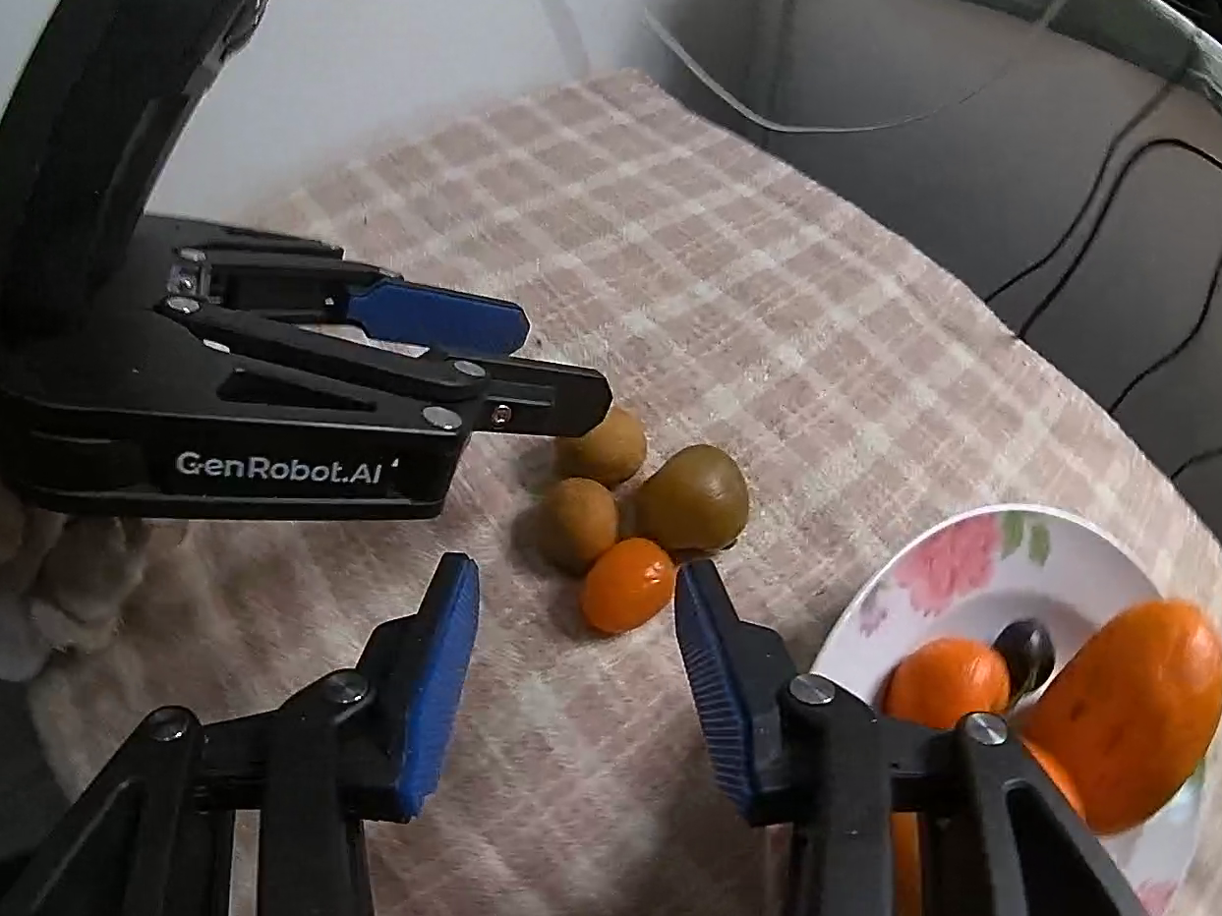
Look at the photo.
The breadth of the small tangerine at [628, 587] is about 3.0 cm.
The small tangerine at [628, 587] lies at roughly 16.0 cm from the camera.
